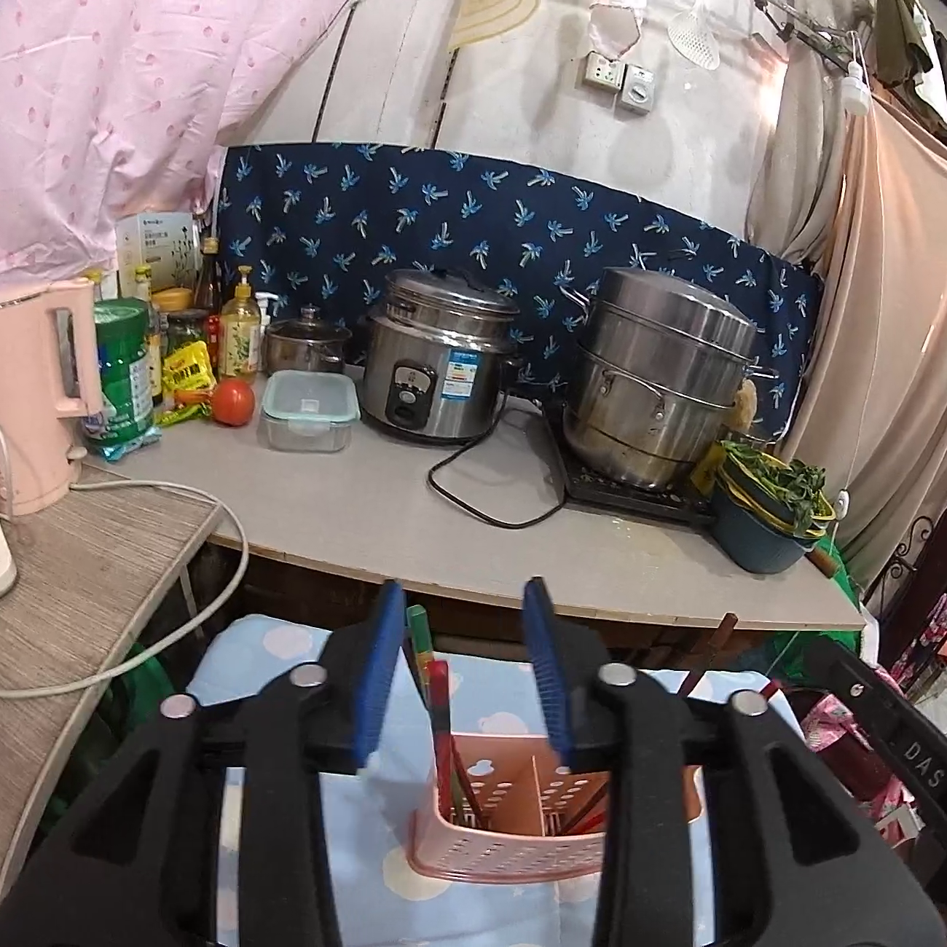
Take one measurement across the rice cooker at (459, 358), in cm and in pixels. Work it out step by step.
Real size ≈ 23.4 cm
Endpoints: (369, 345), (511, 366)
Apparent size = √((511 − 369)² + (366 − 345)²) = 144 px
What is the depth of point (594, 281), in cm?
86.2
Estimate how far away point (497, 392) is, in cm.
76.1
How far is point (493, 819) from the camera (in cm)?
26.6
